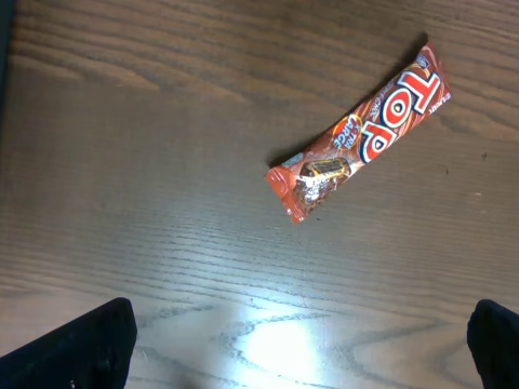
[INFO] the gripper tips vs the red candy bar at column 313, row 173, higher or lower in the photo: lower
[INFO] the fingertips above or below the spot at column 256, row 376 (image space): above
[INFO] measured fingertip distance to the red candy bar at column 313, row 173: 194 mm
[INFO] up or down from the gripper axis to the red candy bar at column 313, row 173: down
